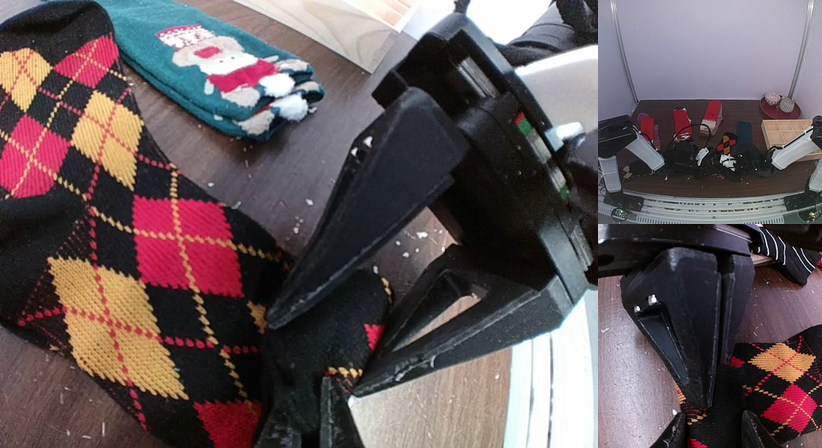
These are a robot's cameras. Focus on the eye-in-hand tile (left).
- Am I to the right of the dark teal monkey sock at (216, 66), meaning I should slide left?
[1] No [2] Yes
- [2] Yes
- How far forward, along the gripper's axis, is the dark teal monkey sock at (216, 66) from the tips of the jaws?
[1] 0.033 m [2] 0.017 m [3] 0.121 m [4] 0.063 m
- [3] 0.121 m
